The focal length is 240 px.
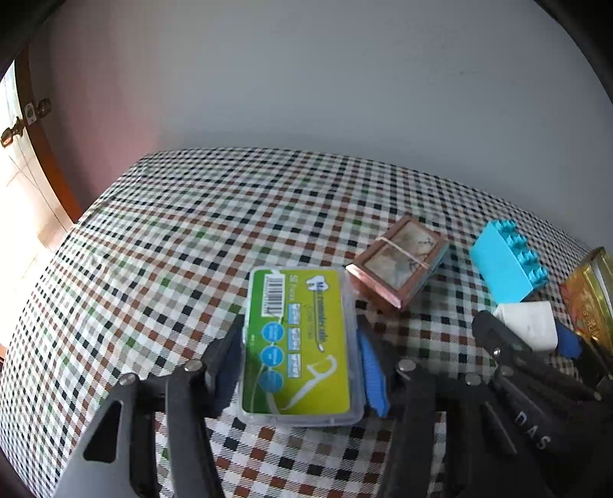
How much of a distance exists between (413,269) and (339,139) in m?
0.203

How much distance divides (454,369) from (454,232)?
118 millimetres

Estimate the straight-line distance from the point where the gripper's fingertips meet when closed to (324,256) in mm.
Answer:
45

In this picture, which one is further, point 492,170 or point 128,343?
point 492,170

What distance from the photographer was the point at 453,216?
7.11 inches

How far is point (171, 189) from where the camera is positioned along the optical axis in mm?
209

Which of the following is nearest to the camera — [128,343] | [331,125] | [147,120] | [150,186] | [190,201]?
[128,343]

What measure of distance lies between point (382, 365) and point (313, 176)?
0.597 feet

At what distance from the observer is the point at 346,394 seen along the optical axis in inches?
3.25

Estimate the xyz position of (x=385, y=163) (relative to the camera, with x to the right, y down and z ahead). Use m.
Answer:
(0.106, -0.119, 0.258)

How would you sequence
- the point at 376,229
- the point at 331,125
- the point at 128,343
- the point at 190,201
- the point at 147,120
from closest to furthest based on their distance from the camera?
the point at 128,343, the point at 376,229, the point at 190,201, the point at 331,125, the point at 147,120

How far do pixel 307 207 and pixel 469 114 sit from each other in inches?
8.89

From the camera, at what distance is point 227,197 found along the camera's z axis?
0.193 m

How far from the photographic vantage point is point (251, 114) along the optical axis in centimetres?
25.7

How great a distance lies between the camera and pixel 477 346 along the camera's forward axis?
4.14 inches

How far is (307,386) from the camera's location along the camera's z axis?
0.084 m

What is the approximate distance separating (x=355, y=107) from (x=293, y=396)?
275 mm

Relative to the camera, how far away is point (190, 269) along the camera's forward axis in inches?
5.65

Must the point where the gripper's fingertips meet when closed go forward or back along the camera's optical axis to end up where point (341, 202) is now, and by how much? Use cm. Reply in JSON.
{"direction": "forward", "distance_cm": 5.6}

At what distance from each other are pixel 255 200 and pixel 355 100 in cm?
16.6

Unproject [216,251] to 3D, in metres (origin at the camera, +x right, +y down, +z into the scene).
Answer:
(-0.056, -0.006, 0.153)

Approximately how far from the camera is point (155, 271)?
0.142m

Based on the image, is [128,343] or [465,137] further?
[465,137]

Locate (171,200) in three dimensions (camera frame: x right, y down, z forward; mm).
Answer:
(-122, -57, 196)

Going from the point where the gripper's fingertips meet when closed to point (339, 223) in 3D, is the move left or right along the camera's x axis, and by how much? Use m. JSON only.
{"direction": "right", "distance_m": 0.029}

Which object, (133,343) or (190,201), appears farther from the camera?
(190,201)

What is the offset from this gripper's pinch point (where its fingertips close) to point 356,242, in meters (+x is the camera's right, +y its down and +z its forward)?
(0.039, -0.047, 0.027)
